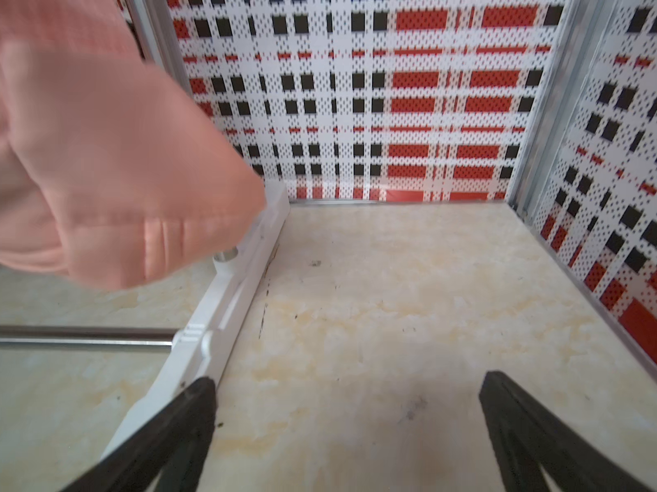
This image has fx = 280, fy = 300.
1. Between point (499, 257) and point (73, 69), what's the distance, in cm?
About 39.7 centimetres.
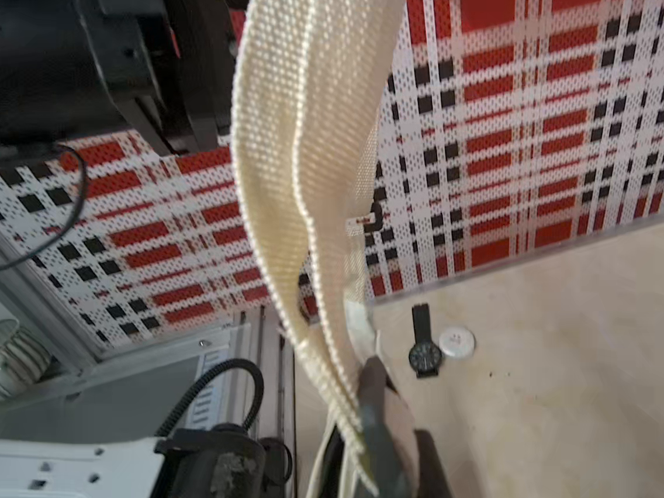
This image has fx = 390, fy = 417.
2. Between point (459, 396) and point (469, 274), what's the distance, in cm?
About 24.7 centimetres.
